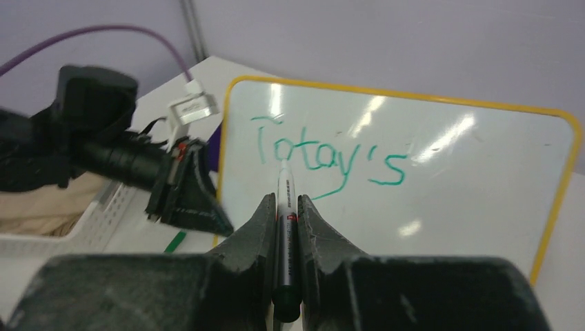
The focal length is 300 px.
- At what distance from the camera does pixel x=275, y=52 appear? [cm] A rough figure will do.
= 78
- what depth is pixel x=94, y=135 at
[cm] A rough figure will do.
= 32
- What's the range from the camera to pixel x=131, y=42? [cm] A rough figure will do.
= 75
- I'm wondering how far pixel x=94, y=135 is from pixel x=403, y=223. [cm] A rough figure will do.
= 34
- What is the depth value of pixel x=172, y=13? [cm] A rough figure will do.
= 81
